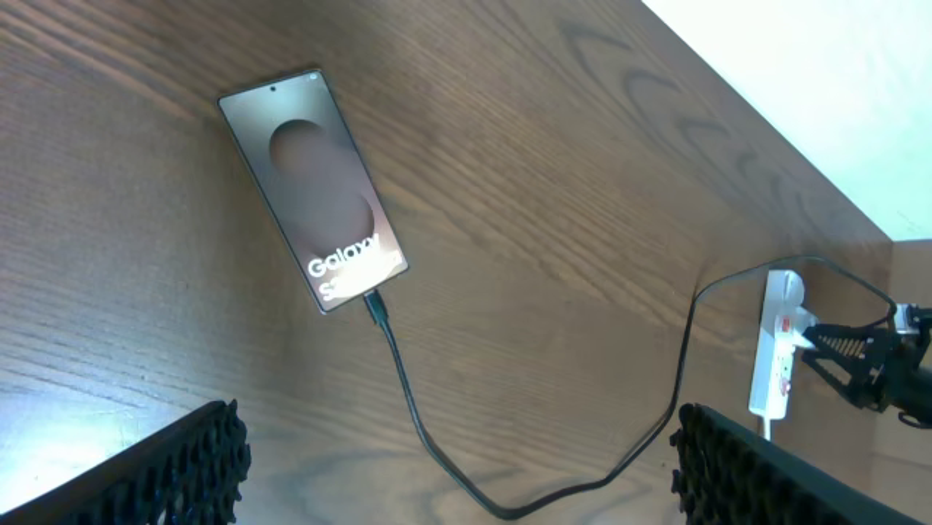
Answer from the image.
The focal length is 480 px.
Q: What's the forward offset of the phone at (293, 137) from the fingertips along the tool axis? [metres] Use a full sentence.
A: Only counting the approach direction, the phone is forward of the fingertip plane by 0.267 metres.
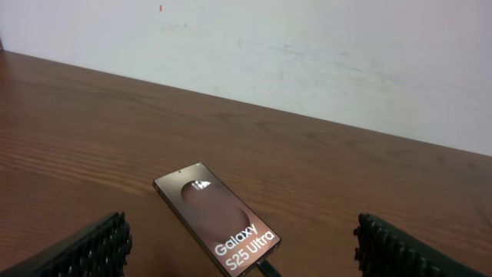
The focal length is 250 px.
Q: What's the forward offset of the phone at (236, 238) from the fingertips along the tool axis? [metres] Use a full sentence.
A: Only counting the approach direction, the phone is forward of the fingertip plane by 0.128 metres.
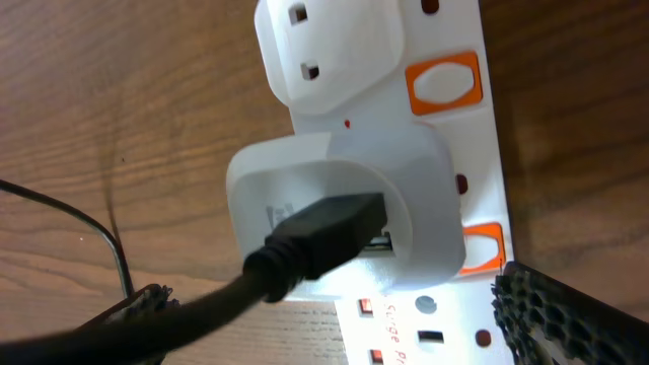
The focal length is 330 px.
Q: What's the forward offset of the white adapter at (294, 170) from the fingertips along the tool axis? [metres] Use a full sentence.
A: Only counting the approach direction, the white adapter at (294, 170) is forward of the fingertip plane by 0.010 metres.
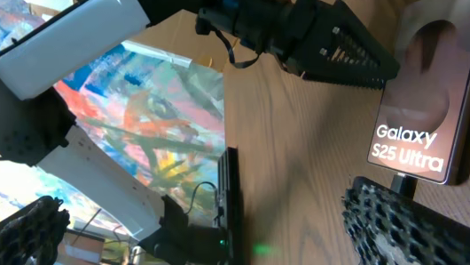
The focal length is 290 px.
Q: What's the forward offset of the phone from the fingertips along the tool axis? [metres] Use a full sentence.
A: Only counting the approach direction, the phone is forward of the fingertip plane by 0.145 metres.
